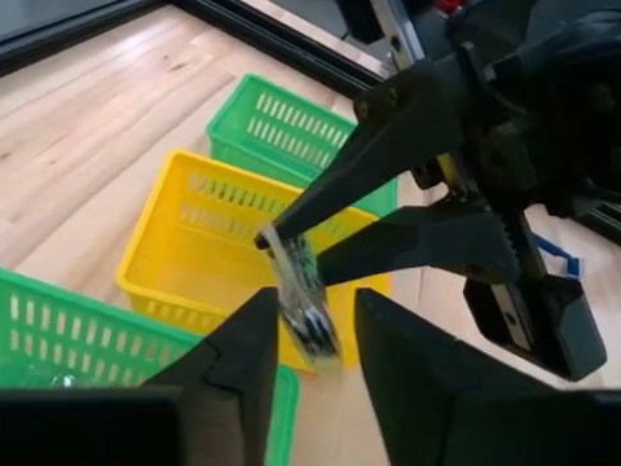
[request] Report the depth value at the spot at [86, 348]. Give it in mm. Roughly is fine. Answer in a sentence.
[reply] The range from the camera to the spot at [86, 348] is 189 mm.
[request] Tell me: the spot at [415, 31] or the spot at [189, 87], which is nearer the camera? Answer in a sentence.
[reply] Between the spot at [415, 31] and the spot at [189, 87], the one closer to the camera is the spot at [415, 31].
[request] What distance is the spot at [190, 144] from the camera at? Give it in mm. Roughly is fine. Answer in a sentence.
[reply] In camera coordinates, the spot at [190, 144] has a depth of 363 mm.
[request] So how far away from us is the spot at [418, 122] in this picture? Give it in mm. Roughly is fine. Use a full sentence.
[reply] The camera's distance to the spot at [418, 122] comes out to 140 mm.
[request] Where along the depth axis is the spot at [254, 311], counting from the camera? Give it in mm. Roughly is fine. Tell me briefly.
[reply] The spot at [254, 311] is at a depth of 89 mm.
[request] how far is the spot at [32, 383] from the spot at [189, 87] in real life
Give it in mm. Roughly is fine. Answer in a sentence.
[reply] The distance of the spot at [189, 87] from the spot at [32, 383] is about 319 mm.
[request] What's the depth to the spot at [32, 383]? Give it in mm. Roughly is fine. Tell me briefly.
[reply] The spot at [32, 383] sits 192 mm from the camera.
